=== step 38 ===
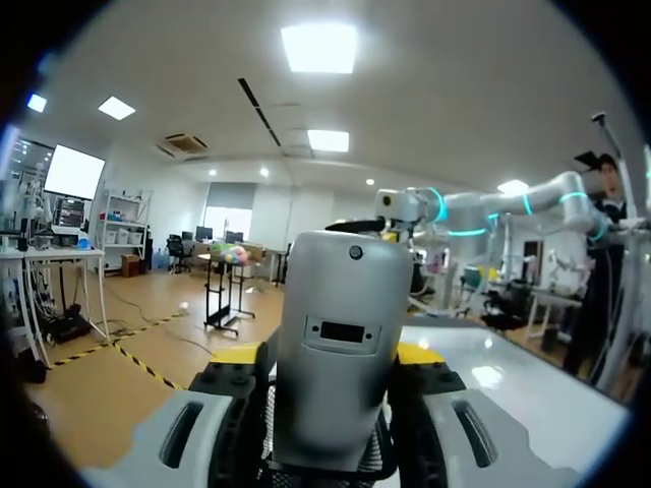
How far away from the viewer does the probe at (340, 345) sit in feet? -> 0.2 ft
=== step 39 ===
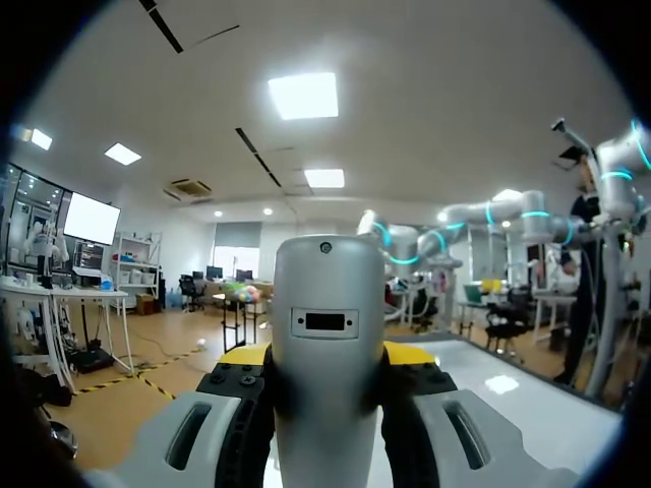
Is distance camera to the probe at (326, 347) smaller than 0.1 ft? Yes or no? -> no
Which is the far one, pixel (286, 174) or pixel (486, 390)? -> pixel (286, 174)
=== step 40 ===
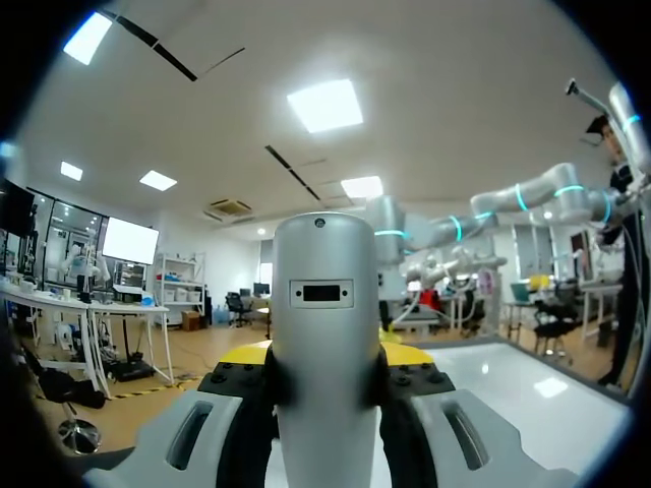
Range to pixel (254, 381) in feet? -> 0.2 ft
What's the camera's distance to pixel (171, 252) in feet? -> 12.5 ft
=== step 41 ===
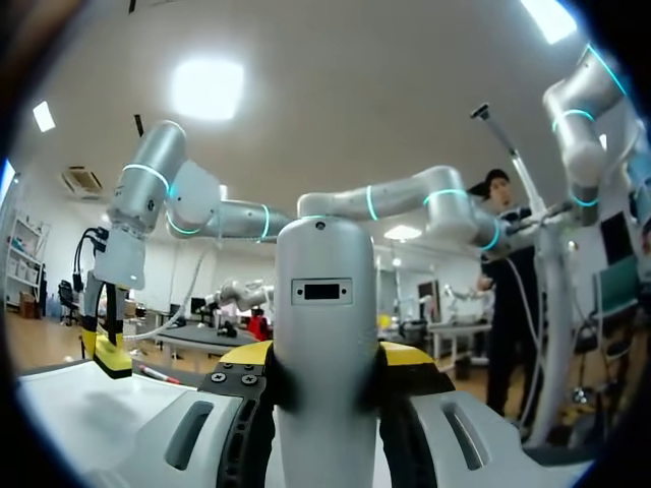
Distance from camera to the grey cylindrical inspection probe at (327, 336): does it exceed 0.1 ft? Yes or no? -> yes
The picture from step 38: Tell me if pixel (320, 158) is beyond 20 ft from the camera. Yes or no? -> no
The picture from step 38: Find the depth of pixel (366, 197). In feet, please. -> 15.6 ft
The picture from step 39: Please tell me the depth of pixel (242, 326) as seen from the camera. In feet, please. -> 10.6 ft
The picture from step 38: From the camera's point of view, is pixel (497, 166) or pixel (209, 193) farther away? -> pixel (209, 193)
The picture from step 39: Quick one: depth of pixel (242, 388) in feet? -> 0.2 ft
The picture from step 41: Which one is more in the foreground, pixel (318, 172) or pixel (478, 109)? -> pixel (478, 109)
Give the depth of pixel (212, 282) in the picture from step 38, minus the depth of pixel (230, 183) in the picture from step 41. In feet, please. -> 2.8 ft
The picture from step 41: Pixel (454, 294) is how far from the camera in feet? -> 10.1 ft
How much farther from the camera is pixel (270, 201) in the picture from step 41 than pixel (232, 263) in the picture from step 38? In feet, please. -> 4.4 ft
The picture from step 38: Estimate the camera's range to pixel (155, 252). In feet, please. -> 12.2 ft
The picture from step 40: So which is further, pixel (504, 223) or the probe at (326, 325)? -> pixel (504, 223)
